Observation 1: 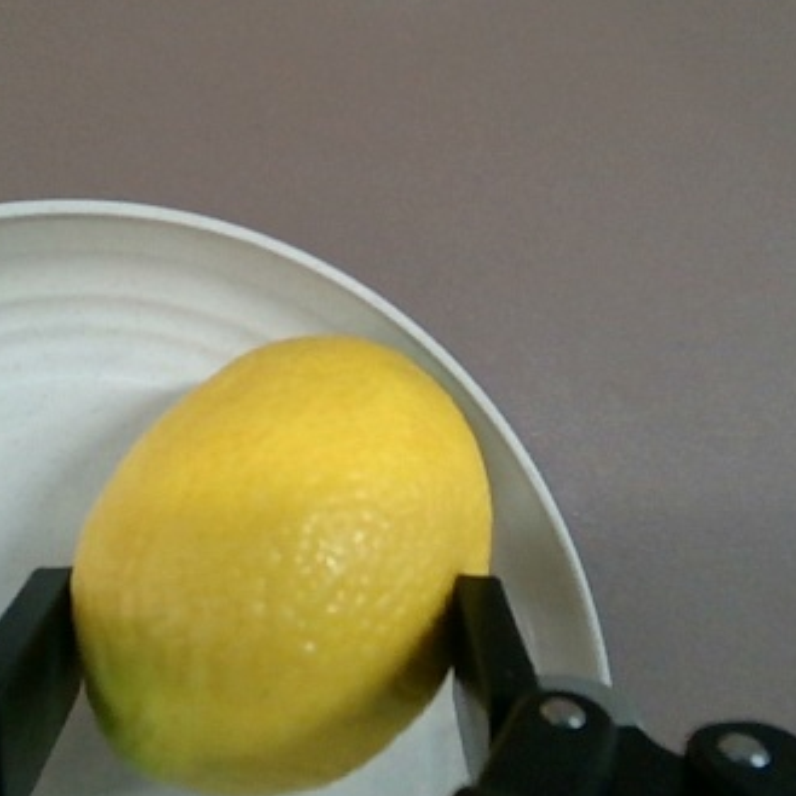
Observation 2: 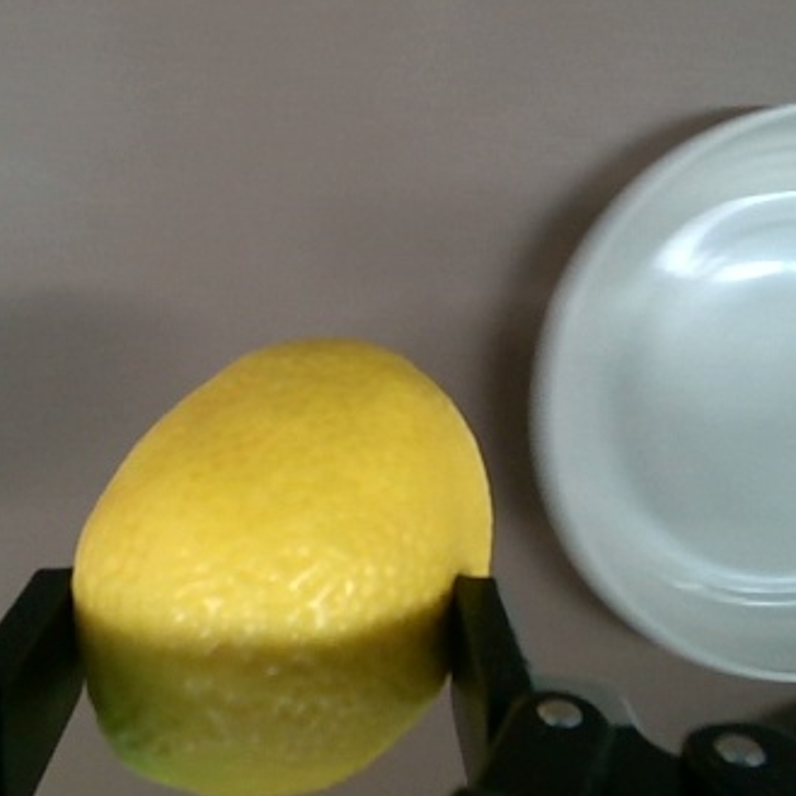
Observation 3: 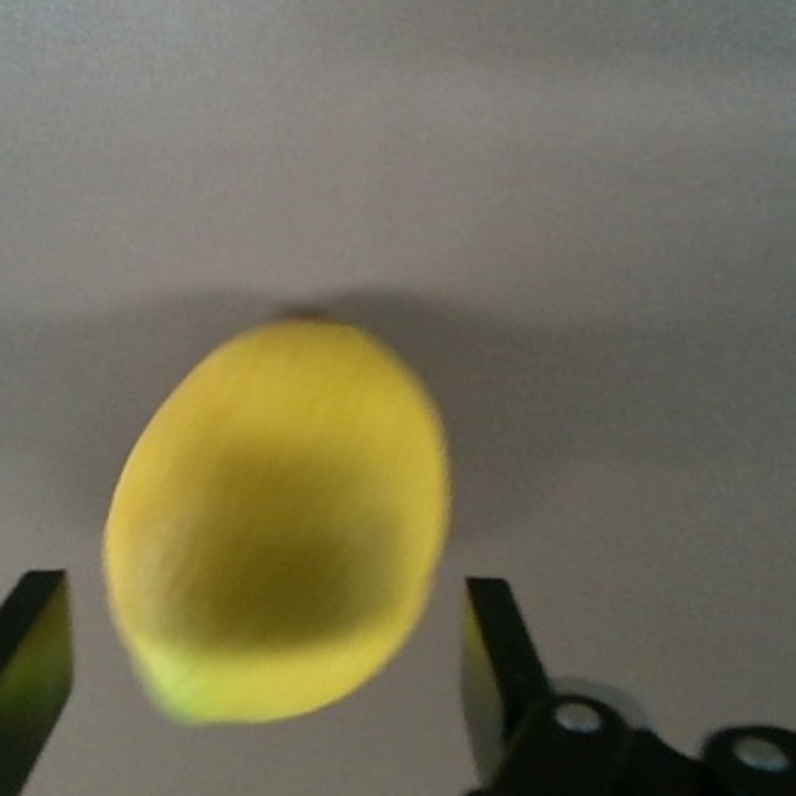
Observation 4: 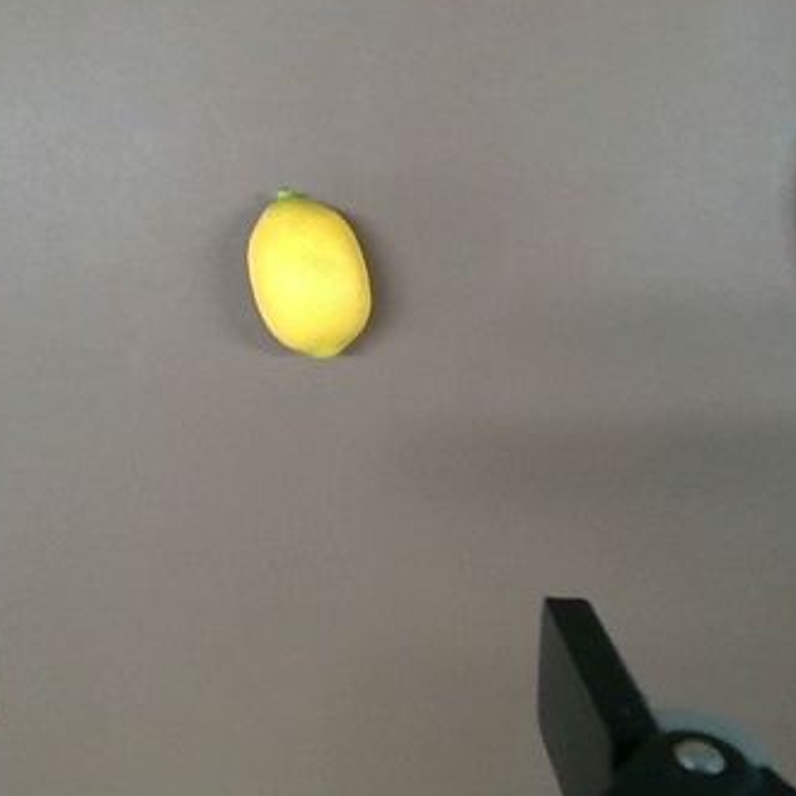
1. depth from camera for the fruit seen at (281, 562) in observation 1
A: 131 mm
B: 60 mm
A: 131 mm
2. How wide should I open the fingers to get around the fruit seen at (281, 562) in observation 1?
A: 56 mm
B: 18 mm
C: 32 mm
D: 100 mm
A: 56 mm
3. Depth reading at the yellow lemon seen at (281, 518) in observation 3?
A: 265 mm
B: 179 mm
B: 179 mm
